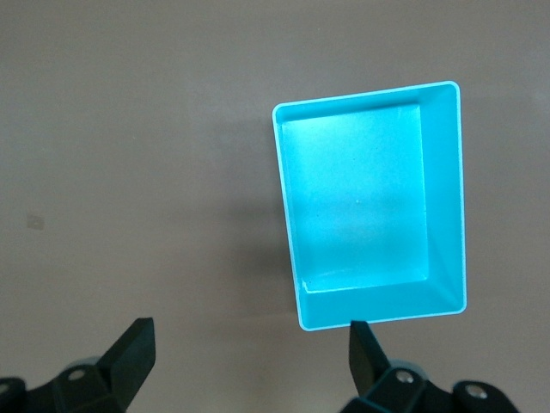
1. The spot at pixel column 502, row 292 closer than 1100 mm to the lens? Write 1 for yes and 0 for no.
1
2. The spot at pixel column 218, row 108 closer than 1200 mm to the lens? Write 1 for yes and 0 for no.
1
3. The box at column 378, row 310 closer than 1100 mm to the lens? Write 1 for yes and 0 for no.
1
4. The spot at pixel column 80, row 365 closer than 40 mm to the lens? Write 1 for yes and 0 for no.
0
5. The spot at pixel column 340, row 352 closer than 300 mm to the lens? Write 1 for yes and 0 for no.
0
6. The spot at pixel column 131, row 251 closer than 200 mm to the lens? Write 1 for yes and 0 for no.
0
